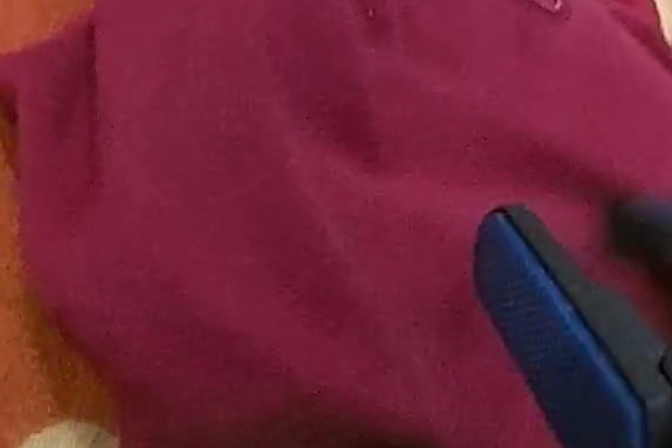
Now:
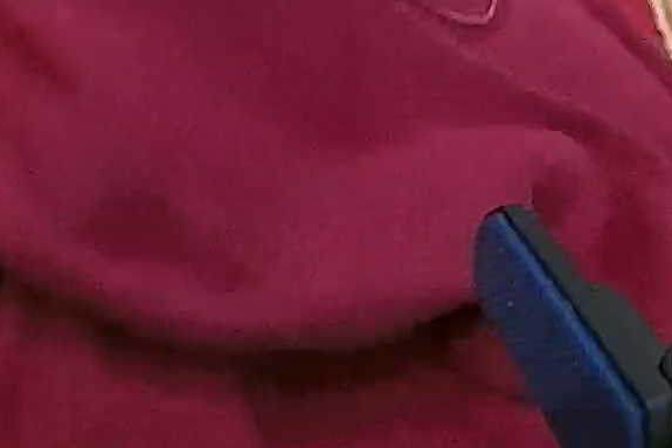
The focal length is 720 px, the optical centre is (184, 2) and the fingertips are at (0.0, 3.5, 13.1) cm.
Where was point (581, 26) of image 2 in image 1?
[626, 37]
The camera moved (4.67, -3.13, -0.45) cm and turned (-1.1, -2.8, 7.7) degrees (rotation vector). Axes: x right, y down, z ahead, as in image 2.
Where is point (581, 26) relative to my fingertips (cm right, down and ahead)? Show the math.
Match in image 1: (626, 37)
Lens distortion: too large to triangulate
Depth ~ 30.4 cm
Right of the camera ~ 18.8 cm
Down from the camera ~ 1.1 cm
From the fingertips = (right, down, depth) - fingertips = (18.8, 1.1, 30.4) - (0.0, 3.5, 13.1) = (18.8, -2.4, 17.3) cm
Is that point where the fingertips would close? no
